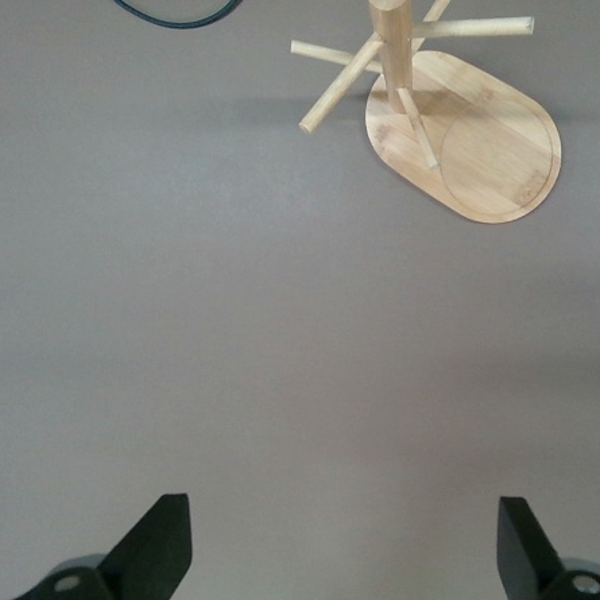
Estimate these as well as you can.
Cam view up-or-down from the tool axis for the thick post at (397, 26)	up
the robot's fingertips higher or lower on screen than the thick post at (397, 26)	lower
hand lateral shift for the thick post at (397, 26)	right 2.2 centimetres
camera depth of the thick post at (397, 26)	30.5 centimetres
